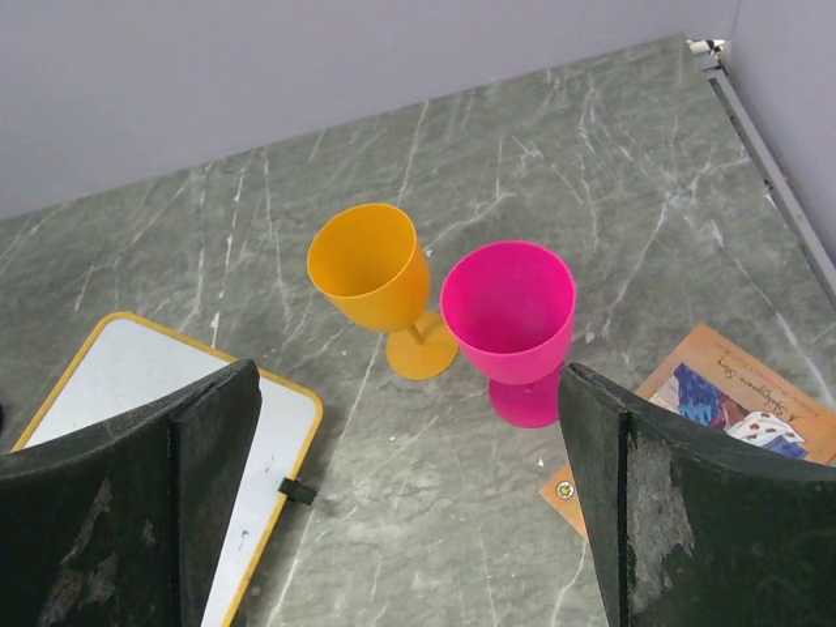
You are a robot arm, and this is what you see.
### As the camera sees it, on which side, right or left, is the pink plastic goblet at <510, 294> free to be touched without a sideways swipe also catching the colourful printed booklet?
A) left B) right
A

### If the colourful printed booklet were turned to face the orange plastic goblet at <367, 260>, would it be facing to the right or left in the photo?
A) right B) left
B

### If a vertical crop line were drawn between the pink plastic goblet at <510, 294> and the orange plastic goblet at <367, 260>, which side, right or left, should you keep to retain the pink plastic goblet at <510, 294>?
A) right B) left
A

